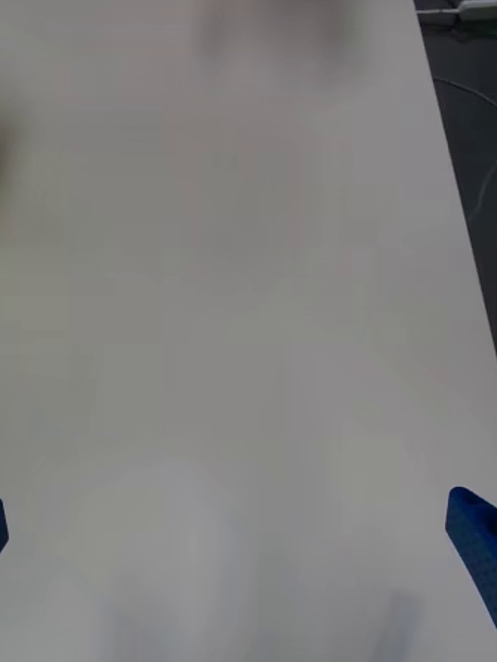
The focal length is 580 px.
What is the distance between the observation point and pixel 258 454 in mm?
407

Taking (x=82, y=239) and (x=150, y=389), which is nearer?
(x=150, y=389)

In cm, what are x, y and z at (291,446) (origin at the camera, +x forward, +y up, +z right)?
(41.2, -8.1, 3.0)

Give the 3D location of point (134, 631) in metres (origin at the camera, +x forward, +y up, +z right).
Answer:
(0.346, -0.183, -0.069)

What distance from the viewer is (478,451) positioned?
0.419 meters

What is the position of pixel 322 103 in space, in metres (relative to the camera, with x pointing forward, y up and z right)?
(0.594, 0.229, 0.074)

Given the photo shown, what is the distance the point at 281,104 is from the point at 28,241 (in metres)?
0.284

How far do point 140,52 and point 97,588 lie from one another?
20.76 inches

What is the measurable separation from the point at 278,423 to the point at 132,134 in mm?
319

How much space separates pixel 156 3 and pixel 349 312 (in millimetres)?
447

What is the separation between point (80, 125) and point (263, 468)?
14.75 inches

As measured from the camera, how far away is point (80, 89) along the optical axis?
0.586m

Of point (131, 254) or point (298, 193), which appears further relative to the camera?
point (298, 193)

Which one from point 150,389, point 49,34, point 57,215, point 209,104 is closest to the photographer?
point 150,389

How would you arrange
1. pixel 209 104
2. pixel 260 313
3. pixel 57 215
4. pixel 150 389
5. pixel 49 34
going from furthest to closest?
pixel 49 34 → pixel 209 104 → pixel 57 215 → pixel 260 313 → pixel 150 389

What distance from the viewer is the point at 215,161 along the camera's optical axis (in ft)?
1.792

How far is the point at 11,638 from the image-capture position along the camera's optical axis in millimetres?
340

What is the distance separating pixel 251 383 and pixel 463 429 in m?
0.158

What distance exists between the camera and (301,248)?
0.501m

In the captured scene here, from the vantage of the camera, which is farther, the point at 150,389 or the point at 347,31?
the point at 347,31

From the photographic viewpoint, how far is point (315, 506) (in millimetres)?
392

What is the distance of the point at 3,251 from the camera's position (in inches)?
18.99

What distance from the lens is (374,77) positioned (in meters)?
0.619
